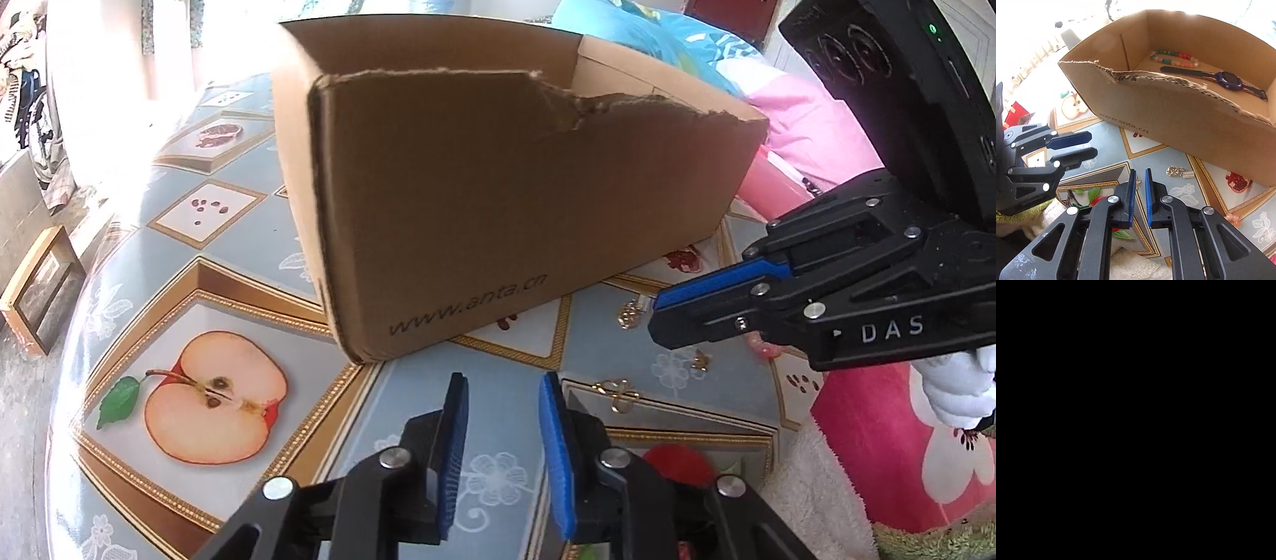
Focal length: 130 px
direct distance the point at x=1178, y=151–the point at x=1207, y=54 (inches) = 7.2
distance between the point at x=1128, y=202 and the purple wristwatch seen at x=1229, y=81 (inches) = 8.9
distant one of the purple wristwatch seen at x=1229, y=81, the point at x=1128, y=202 = purple wristwatch seen at x=1229, y=81
the point at x=1151, y=202 range from camera (inches) = 3.1
viewer distance to the point at x=1154, y=189 (inches) = 3.6
